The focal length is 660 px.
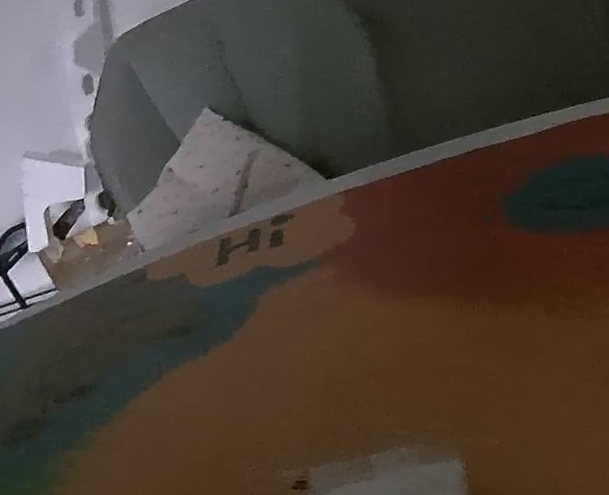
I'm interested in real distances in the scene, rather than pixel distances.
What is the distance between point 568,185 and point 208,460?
23.9cm

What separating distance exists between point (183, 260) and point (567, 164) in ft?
0.866

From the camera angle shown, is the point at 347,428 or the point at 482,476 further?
the point at 347,428

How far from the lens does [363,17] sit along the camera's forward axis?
5.739 ft

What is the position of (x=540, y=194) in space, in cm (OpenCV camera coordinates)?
(12.8, -3.2, 34.7)

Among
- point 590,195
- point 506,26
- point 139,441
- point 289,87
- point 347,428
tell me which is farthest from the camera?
point 506,26

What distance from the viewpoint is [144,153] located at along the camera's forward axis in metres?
1.023

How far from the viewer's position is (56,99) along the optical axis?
1.877 meters

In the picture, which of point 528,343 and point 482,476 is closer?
point 482,476

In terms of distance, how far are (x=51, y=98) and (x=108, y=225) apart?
0.493 m

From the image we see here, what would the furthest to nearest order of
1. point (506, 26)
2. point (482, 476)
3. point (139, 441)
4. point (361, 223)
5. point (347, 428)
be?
point (506, 26) → point (361, 223) → point (139, 441) → point (347, 428) → point (482, 476)

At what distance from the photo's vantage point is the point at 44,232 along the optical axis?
1.754 metres

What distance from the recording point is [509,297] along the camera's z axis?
10.97 inches

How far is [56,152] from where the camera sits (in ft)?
5.940

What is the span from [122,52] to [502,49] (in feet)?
3.737

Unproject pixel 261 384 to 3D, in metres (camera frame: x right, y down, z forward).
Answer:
(-0.020, 0.062, 0.294)

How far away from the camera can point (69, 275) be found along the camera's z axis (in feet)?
5.911

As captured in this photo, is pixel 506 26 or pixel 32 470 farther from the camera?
pixel 506 26

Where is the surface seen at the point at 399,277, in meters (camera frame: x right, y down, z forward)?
(0.047, 0.015, 0.327)

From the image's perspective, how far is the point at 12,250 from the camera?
183.8 centimetres

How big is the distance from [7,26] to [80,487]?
187.7 centimetres

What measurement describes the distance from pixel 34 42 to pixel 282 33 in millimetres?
1165

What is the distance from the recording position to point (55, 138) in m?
1.931
